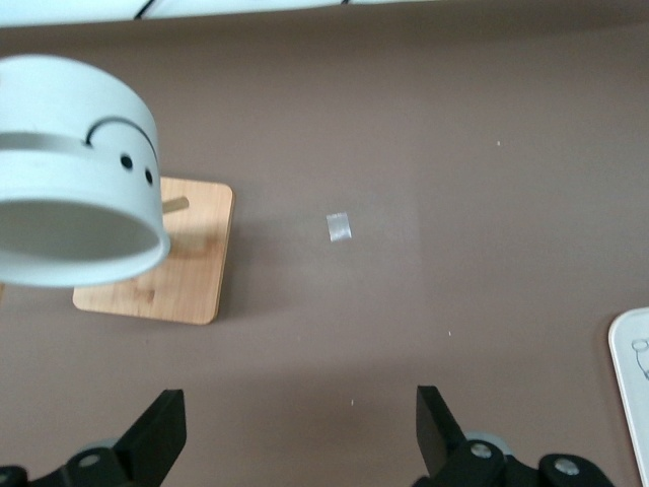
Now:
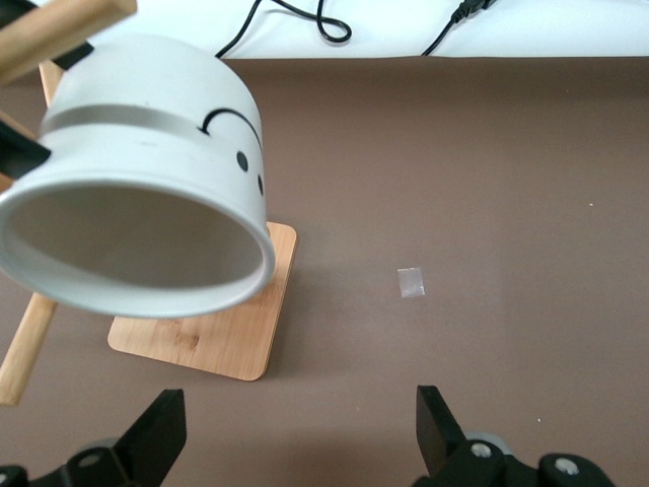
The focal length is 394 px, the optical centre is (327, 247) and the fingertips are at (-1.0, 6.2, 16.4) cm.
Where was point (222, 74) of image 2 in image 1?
[102, 85]
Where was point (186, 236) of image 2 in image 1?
[102, 221]
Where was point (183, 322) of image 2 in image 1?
[138, 280]
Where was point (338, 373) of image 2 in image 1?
[280, 311]
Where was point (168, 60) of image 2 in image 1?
[50, 82]
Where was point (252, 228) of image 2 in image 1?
[138, 216]
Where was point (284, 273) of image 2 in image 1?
[224, 228]
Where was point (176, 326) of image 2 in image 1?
[133, 284]
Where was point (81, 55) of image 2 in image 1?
out of view
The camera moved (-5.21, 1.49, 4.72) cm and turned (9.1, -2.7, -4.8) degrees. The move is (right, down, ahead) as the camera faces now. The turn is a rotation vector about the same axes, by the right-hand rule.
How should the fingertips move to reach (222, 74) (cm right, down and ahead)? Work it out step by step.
In image 1: (102, 85)
Lens distortion: small
Without the rotation = (102, 85) rotated by (-9.1, 2.7, 4.8) degrees = (148, 141)
Parallax in x = 148 − 222 = -74 px
Pixels from centre = 148 − 327 = -179 px
Depth = (focal length × move right − pixels from centre × move ahead) ÷ parallax = (394 × (-5.21) − (-179) × 4.72) ÷ (-74) = (-2052.74 − (-844.88)) ÷ (-74) = -1207.86 ÷ (-74) = 16.3 cm
Right of the camera = (x − centre x) × depth ÷ focal length = (222 − 327) × 16.3 ÷ 394 = -4.3 cm
Down from the camera = (y − centre y) × depth ÷ focal length = (74 − 247) × 16.3 ÷ 394 = -7.2 cm
From the fingertips = (right, down, depth) − fingertips = (-4.3, -7.2, 16.3) − (-1.0, 6.2, 16.4) = (-3.3, -13.4, -0.1) cm
Between the fingers? no
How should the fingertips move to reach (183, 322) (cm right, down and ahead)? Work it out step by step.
In image 1: (138, 280)
Lens distortion: small
Without the rotation = (138, 280) rotated by (-9.1, 2.7, 4.8) degrees = (152, 328)
Parallax in x = 152 − 183 = -31 px
Pixels from centre = 152 − 327 = -175 px
Depth = (focal length × move right − pixels from centre × move ahead) ÷ parallax = (394 × (-5.21) − (-175) × 4.72) ÷ (-31) = (-2052.74 − (-826)) ÷ (-31) = -1226.74 ÷ (-31) = 39.6 cm
Right of the camera = (x − centre x) × depth ÷ focal length = (183 − 327) × 39.6 ÷ 394 = -14.5 cm
Down from the camera = (y − centre y) × depth ÷ focal length = (322 − 247) × 39.6 ÷ 394 = 7.5 cm
From the fingertips = (right, down, depth) − fingertips = (-14.5, 7.5, 39.6) − (-1.0, 6.2, 16.4) = (-13.5, 1.3, 23.2) cm
Between the fingers? no
